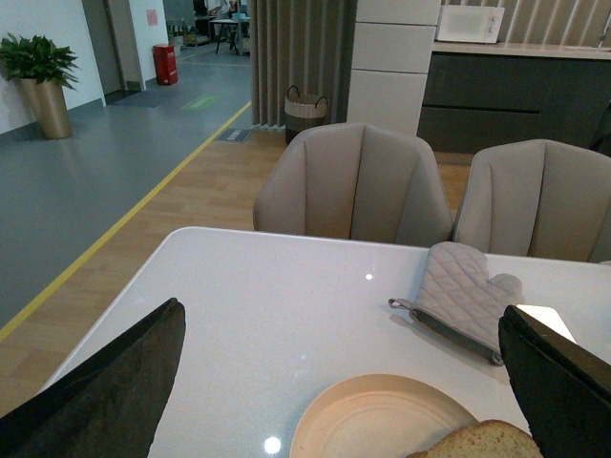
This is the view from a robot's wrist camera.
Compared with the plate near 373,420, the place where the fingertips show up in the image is higher.
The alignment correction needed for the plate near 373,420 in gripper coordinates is 7.3 cm right and 34.7 cm down.
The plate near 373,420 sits 40.8 cm from the gripper's fingertips.
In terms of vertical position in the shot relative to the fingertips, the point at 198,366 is further down.
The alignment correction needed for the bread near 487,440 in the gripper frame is 17.6 cm right and 30.4 cm down.
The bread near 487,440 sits 38.2 cm from the gripper's fingertips.
